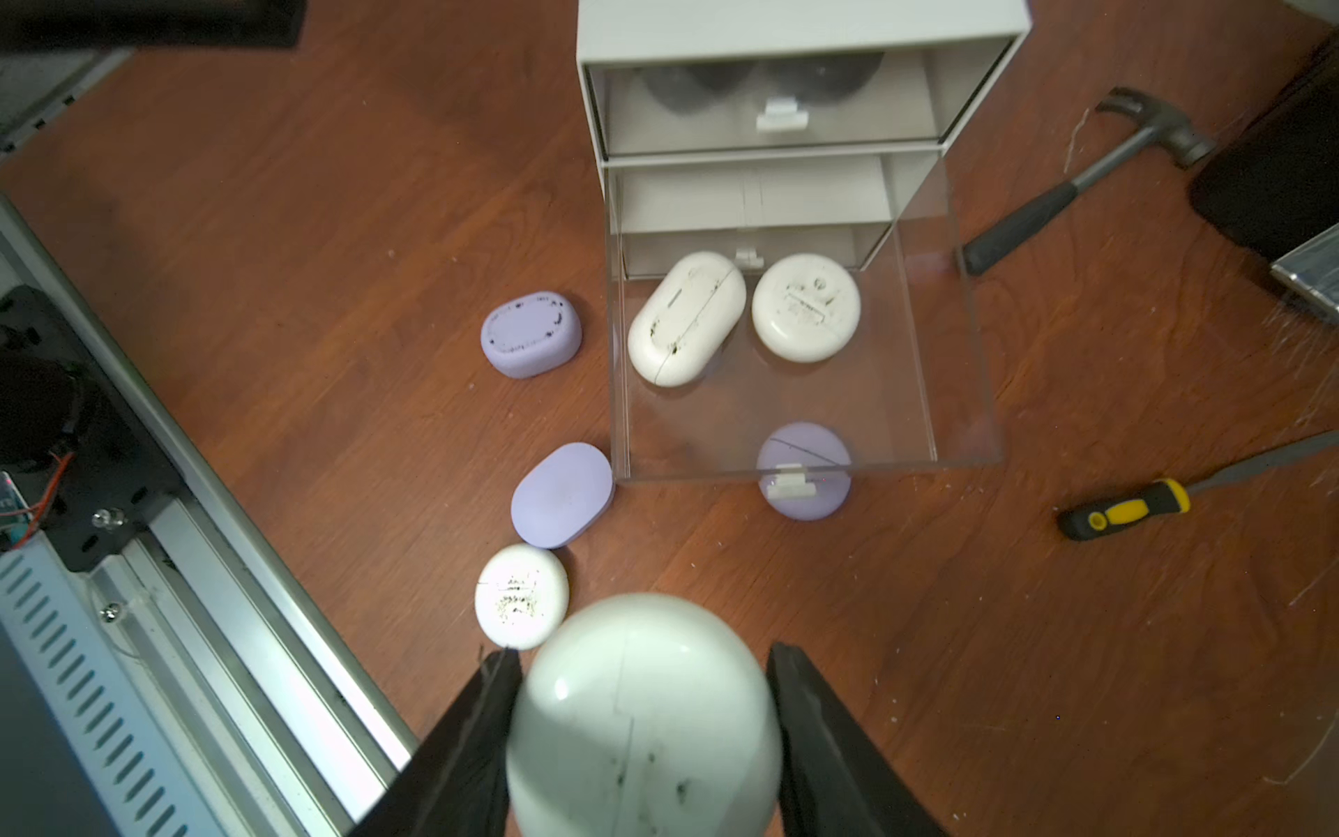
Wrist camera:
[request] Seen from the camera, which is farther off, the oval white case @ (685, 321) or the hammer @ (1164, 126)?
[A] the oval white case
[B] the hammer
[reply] B
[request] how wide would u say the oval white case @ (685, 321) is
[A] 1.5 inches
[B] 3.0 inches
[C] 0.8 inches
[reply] A
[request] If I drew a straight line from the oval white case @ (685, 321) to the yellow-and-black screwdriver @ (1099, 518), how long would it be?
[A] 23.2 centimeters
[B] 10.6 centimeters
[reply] A
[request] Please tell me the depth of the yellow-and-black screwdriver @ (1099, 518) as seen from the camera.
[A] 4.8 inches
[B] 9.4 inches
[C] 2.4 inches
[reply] B
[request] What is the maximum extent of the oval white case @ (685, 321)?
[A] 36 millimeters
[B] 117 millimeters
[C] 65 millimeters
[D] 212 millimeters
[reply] C
